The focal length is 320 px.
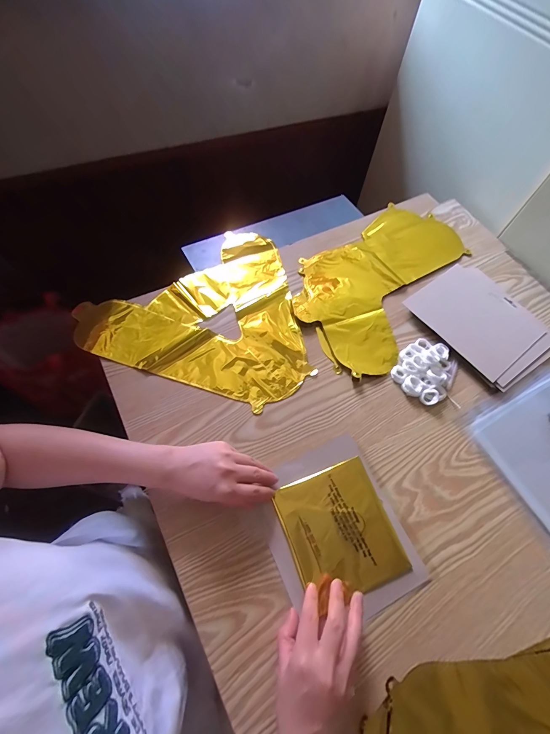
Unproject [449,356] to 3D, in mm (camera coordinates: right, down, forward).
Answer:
(289, -18, 530)

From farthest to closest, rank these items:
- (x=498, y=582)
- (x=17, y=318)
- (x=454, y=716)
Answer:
(x=17, y=318) → (x=498, y=582) → (x=454, y=716)

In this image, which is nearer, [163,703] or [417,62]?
[163,703]

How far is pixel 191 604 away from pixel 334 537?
18.1 centimetres

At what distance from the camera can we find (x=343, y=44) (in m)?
0.852

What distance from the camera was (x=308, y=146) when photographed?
3.281ft

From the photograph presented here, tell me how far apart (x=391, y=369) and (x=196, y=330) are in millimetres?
324

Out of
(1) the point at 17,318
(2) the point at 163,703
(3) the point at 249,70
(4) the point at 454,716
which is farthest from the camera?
(1) the point at 17,318

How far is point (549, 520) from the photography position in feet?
1.410

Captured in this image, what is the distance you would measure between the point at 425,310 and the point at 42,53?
577 mm

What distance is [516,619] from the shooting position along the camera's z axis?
0.378 meters

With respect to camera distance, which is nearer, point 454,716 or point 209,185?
point 454,716

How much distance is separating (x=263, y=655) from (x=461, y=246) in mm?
756

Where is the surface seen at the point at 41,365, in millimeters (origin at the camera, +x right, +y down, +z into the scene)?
(-685, -4, 940)

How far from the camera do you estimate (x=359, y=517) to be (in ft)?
1.344

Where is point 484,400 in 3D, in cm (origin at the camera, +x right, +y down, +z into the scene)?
(33.4, 5.3, 50.8)

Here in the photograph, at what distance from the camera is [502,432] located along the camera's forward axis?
1.581ft

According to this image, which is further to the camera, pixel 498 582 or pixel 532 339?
pixel 532 339

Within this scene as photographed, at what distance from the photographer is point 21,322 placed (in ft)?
3.203

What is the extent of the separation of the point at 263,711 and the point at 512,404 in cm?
51.7

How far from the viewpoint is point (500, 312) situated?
0.580 m

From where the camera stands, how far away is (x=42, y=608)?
0.221 m

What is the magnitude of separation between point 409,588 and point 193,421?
1.130 feet
